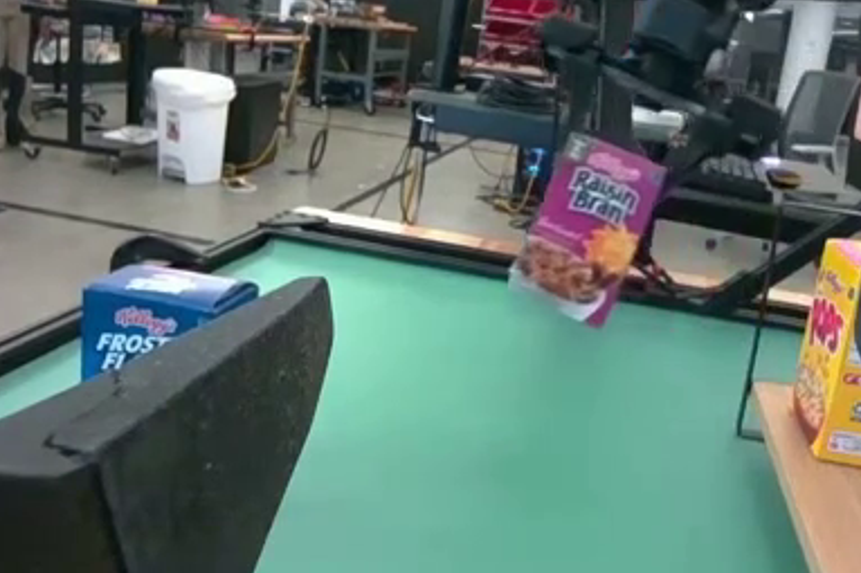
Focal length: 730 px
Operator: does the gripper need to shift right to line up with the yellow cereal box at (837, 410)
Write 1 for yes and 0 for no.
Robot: 1
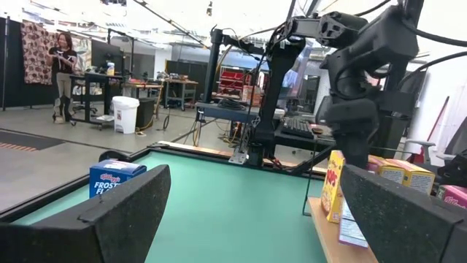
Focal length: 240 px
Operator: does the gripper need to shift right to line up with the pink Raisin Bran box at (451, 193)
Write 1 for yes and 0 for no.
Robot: 1
